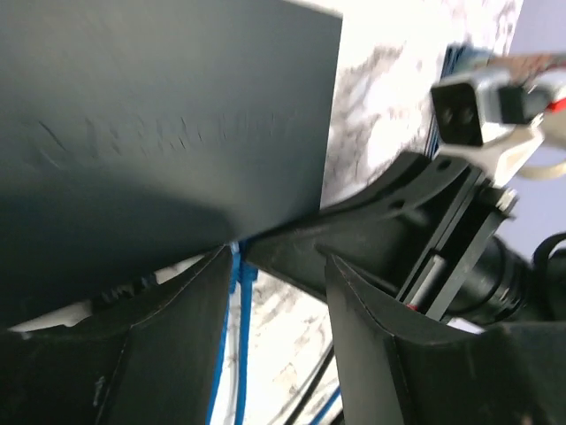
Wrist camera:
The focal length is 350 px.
I need to know: is point 439,49 over 74 cm from the camera?
1. No
2. Yes
Answer: 1.
Which of these is closer to the viewer: point 53,306 or point 370,90?
1. point 370,90
2. point 53,306
Answer: 2.
which is nearer, point 228,411 or point 5,177
1. point 5,177
2. point 228,411
Answer: 1.
